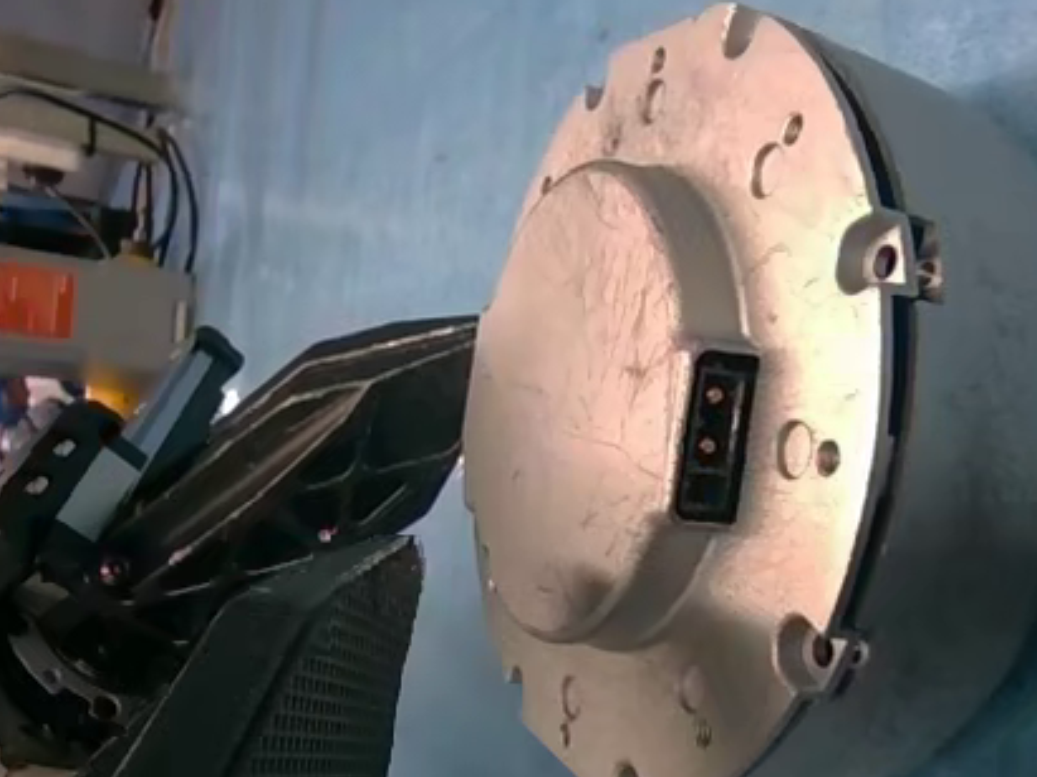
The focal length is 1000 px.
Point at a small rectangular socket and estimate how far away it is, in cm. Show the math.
Location: (712, 432)
Opposite edges: (703, 520), (726, 353)
Apparent size = sqrt((726 - 703)^2 + (520 - 353)^2) = 169 px
True size ≈ 1.6 cm
Depth = focal length * true size / apparent size = 1000 * 1.6 / 169 = 9.5 cm
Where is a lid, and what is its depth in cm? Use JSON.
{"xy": [629, 392], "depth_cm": 10.5}
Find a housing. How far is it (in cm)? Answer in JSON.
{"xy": [957, 377], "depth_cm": 9.1}
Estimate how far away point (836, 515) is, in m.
0.088
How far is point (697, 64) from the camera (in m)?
0.114
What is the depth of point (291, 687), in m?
0.071
